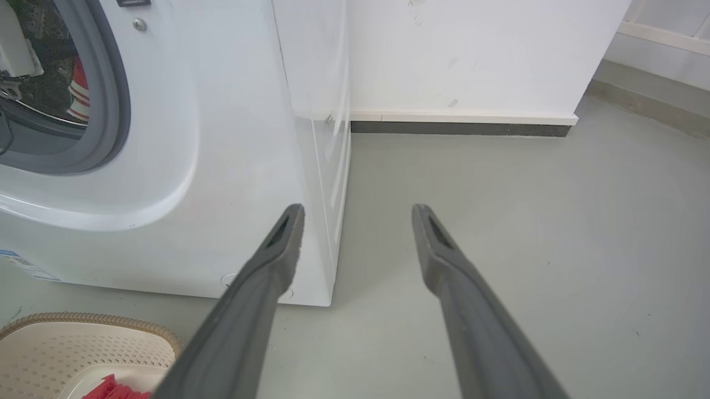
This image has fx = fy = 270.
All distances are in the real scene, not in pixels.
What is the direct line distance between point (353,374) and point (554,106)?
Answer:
86.9cm
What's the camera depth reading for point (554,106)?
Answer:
77.2cm
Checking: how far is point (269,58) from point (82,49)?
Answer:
15.2cm
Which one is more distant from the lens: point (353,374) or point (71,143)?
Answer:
point (353,374)
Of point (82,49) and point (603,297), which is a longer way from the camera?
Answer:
point (603,297)
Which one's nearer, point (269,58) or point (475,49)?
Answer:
point (269,58)
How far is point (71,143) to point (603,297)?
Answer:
86.7cm
